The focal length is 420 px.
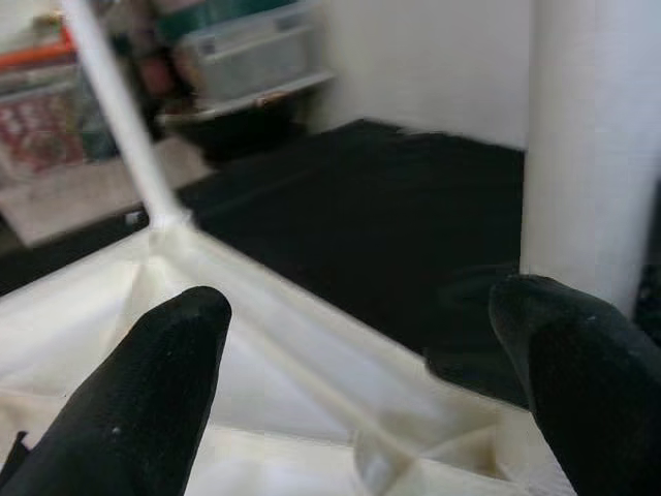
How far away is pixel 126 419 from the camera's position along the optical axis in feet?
0.20

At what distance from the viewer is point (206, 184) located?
790 millimetres

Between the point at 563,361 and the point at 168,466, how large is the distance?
0.07 metres

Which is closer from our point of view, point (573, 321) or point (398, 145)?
point (573, 321)

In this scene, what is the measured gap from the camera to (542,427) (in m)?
0.08

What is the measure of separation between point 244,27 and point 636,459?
1.07 m

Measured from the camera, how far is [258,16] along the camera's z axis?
95.2 cm

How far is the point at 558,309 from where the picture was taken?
0.08 meters

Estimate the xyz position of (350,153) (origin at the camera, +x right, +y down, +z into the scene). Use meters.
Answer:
(0.034, -0.179, 0.816)

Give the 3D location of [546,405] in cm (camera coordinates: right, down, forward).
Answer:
(4.0, 3.0, 7.8)

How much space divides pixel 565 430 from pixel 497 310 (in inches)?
1.18

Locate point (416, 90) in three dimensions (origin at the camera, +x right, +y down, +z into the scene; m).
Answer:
(0.167, -0.309, 0.838)

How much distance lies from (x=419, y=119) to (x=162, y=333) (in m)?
0.85

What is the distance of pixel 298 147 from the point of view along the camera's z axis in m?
0.85

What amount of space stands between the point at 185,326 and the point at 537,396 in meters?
0.07

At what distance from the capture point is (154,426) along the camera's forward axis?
0.06 m

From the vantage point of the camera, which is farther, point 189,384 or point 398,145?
point 398,145

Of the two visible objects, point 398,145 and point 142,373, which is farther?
point 398,145

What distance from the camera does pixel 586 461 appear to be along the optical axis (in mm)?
70

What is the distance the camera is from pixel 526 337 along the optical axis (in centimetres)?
8.5
